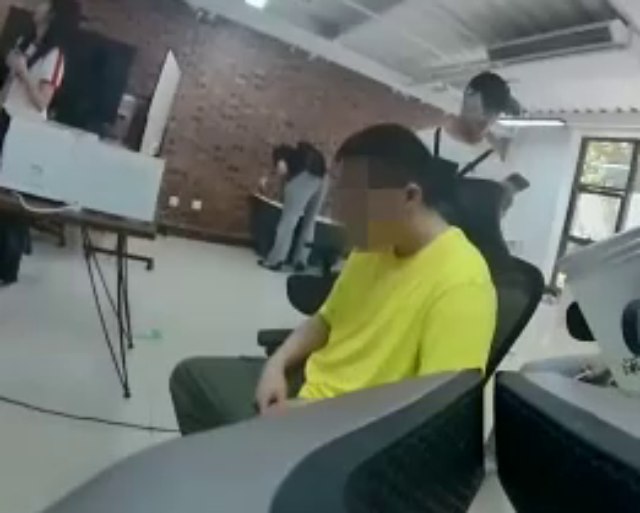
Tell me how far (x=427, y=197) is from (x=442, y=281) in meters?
0.197

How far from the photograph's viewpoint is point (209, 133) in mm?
4641

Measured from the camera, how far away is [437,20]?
10.875 feet

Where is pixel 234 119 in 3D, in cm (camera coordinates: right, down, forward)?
(-111.5, -160.1, 466.7)

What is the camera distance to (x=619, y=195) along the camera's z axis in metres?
4.159

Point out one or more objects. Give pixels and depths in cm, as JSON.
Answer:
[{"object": "cup", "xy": [636, 288], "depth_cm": 13.3}]

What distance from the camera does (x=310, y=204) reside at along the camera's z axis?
4100mm

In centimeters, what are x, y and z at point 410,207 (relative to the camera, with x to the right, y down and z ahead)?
(19.0, -10.4, 80.1)

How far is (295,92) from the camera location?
4773 mm

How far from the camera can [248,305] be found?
3.247 m

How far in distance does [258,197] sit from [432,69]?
9.151 feet

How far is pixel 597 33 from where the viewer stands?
6.560ft

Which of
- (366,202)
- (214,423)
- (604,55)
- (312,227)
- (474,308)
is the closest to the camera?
(474,308)

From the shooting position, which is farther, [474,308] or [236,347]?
[236,347]

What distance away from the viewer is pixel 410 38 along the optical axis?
3887 millimetres

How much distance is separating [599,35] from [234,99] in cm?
411.4

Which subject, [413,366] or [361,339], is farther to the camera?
[361,339]

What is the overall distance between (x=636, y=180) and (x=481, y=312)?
545.1cm
